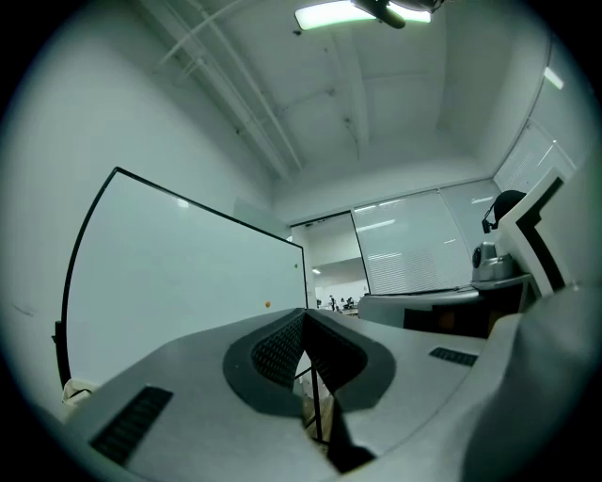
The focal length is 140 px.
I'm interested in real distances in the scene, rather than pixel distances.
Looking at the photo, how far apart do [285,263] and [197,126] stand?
163.2 cm

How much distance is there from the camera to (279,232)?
190.2 cm

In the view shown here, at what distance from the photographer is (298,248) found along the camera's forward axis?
1108 mm

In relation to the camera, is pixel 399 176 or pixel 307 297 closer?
pixel 307 297

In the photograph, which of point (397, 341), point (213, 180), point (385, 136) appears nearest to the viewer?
point (397, 341)

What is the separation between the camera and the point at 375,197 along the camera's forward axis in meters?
1.77

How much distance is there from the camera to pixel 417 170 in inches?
64.24

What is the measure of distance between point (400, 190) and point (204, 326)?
2340 millimetres

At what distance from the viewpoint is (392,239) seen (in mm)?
1522

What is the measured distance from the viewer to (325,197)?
80.86 inches

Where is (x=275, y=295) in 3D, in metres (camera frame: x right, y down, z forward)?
(-0.153, 0.311, 0.766)

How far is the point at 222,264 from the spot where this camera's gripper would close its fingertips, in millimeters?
588

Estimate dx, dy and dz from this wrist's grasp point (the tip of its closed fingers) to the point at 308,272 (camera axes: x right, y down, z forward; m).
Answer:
(0.170, 0.787, 3.521)

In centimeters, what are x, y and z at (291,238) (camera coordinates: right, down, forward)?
(-16.6, -2.5, 211.7)

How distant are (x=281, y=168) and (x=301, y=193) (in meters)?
0.56

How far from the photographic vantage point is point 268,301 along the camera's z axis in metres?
0.71

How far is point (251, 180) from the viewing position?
6.090ft

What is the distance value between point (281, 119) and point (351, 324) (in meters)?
2.48

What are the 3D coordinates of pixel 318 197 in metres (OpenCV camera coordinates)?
(0.247, -0.658, 2.102)

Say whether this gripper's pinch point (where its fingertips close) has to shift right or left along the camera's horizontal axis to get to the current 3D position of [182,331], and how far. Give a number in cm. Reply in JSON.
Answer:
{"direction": "left", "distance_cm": 41.9}

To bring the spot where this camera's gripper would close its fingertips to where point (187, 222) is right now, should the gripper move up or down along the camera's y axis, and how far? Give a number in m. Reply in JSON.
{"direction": "up", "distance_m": 0.126}

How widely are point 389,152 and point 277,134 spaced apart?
1.82 m

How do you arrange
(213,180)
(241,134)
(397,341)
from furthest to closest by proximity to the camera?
(241,134) > (213,180) > (397,341)

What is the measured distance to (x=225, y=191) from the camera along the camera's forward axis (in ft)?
4.40

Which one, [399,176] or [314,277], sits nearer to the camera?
[399,176]

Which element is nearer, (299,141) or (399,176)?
(399,176)

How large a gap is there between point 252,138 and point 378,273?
249.1cm
